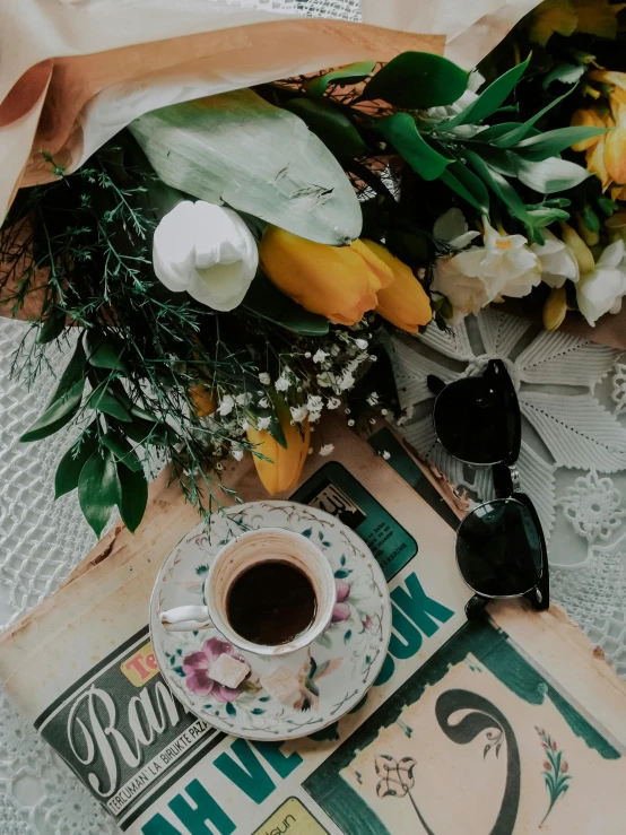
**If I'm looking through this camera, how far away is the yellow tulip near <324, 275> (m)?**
Depth: 0.429 metres.

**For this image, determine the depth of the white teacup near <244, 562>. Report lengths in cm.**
Somewhere near 54.2 centimetres.

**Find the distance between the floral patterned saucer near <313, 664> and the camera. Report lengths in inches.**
21.1 inches, roughly.

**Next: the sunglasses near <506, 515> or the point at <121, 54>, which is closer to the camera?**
The point at <121, 54>, I think.

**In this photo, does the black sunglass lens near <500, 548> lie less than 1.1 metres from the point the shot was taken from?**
yes

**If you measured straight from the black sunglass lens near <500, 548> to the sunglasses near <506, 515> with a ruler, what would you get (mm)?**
Approximately 24 millimetres.

